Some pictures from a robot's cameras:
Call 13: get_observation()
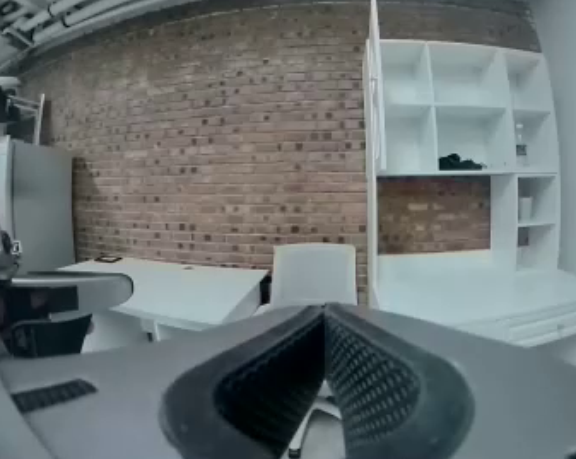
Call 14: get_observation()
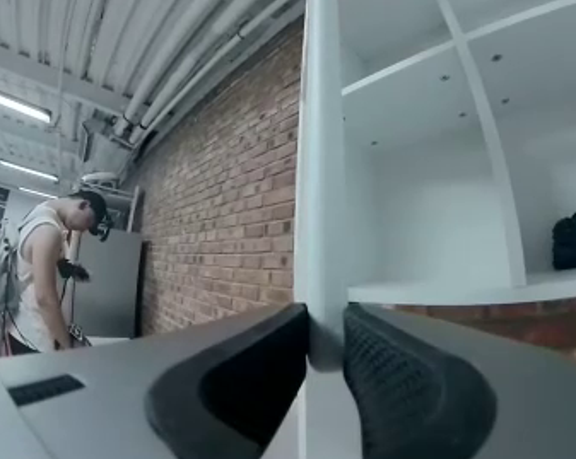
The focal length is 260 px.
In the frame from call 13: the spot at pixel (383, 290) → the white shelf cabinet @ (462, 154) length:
85 centimeters.
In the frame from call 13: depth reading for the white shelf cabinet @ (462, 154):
116 centimeters.
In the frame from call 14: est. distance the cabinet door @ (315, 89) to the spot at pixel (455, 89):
36 centimeters.
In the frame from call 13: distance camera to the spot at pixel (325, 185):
141 centimeters.
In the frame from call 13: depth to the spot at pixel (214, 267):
159 centimeters.
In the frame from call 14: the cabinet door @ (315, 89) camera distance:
12 centimeters.
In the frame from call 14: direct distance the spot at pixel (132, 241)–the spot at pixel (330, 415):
214 centimeters.
